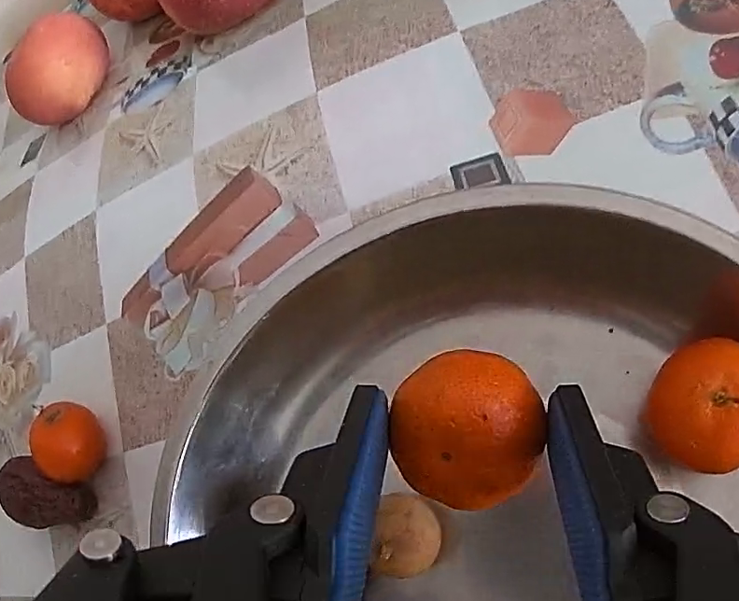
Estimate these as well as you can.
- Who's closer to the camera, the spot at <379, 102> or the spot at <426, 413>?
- the spot at <426, 413>
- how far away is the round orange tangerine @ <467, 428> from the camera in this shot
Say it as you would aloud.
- eleven centimetres
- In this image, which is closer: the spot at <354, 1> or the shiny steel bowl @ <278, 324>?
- the shiny steel bowl @ <278, 324>
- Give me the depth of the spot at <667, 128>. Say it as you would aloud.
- seventeen centimetres
